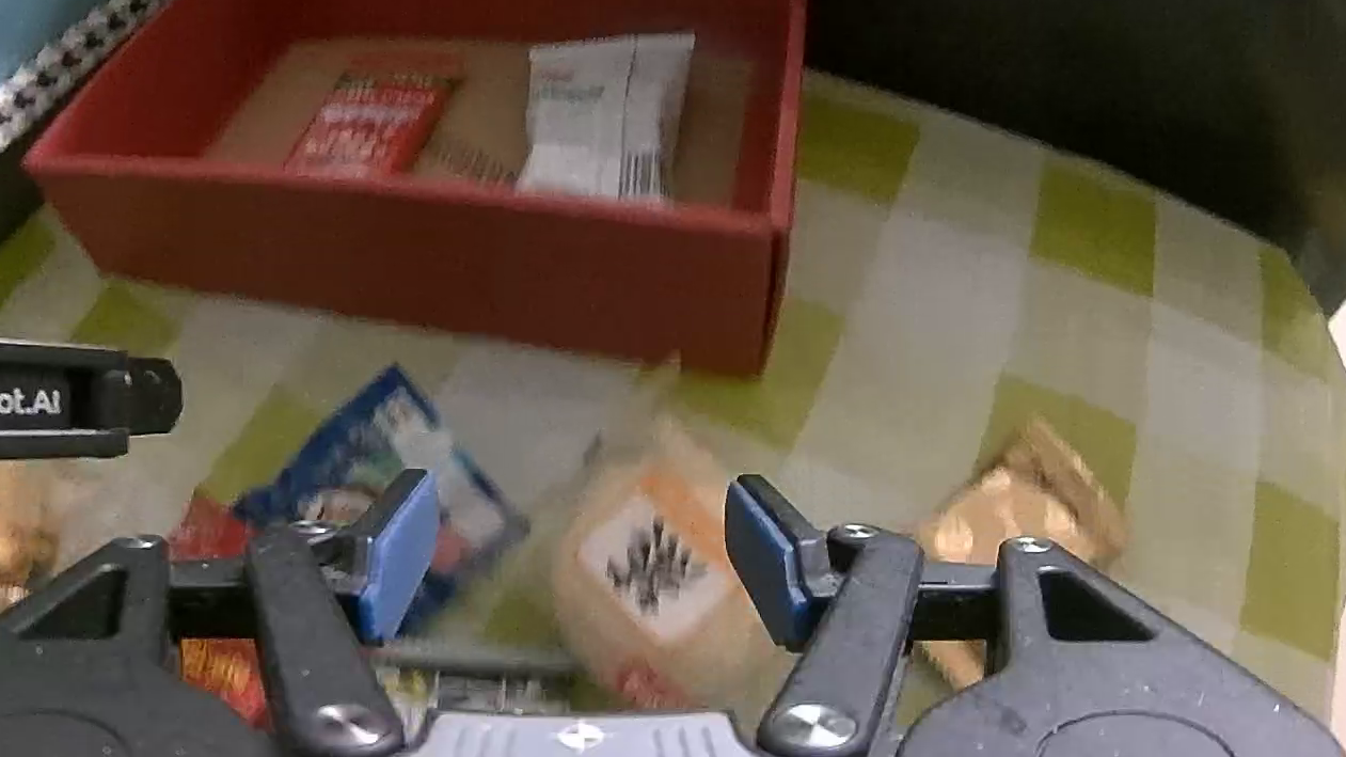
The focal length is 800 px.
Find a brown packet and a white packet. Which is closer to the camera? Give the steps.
Brown packet: at (1026, 504), depth ~ 19.7 cm
White packet: at (610, 113), depth ~ 29.1 cm
Depths: 19.7 < 29.1
Closer: brown packet
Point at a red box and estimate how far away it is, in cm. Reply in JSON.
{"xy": [413, 258], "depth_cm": 23.5}
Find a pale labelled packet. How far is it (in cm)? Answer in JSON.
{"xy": [659, 568], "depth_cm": 17.3}
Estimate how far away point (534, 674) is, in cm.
18.9
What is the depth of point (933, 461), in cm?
21.9
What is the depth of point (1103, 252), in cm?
25.5
